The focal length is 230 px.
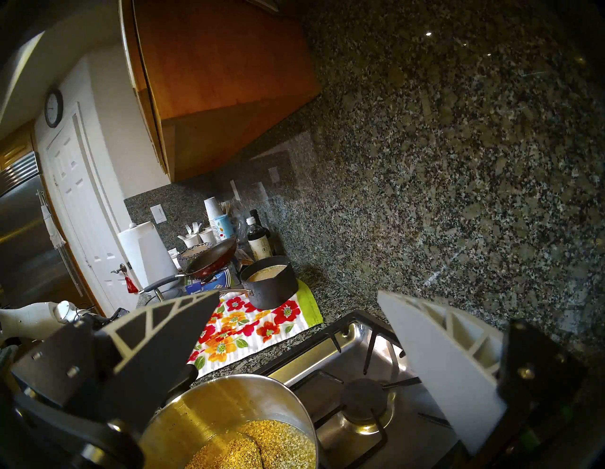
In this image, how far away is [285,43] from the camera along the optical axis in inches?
14.26

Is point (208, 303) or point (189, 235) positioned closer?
point (208, 303)

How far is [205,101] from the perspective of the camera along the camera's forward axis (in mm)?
316

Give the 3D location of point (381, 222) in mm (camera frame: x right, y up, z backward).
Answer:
(148, 18, -405)

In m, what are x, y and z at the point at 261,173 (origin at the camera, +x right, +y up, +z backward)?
(-0.133, 0.213, -0.814)

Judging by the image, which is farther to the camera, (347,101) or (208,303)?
(347,101)

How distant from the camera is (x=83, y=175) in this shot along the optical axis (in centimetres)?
134.4

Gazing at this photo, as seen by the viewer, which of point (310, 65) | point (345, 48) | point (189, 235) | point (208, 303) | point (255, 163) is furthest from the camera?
point (189, 235)

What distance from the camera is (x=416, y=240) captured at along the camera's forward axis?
1.166 feet

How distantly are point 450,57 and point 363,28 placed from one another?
13.8 cm

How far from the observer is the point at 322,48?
0.354 metres

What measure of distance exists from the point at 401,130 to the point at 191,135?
38.7 centimetres

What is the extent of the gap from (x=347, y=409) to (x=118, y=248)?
71.45 inches

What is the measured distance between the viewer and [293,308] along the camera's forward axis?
0.579m

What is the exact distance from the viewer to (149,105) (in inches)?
13.92

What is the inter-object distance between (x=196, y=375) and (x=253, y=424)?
102 mm

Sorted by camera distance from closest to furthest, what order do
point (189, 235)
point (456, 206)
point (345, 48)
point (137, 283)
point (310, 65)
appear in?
1. point (456, 206)
2. point (345, 48)
3. point (310, 65)
4. point (189, 235)
5. point (137, 283)

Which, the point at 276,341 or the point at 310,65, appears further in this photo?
the point at 276,341

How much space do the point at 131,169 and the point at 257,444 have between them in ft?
5.305

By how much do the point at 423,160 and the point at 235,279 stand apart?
25.06 inches

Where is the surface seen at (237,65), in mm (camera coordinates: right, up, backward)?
(-96, 263, -330)

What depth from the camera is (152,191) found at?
54.86 inches

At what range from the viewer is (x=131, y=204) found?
1.344m
